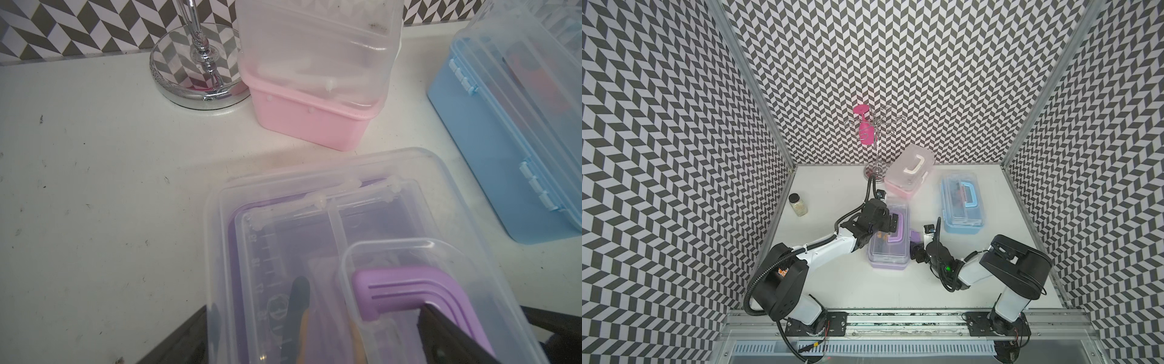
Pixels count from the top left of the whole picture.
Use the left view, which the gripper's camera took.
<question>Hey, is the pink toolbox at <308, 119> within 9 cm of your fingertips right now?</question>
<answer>No.</answer>
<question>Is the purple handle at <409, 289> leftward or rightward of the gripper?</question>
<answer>Right.</answer>
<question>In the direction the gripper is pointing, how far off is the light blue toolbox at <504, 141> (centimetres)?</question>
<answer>17 cm.</answer>
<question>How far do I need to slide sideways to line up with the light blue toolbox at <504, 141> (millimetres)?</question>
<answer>232 mm to the right.</answer>
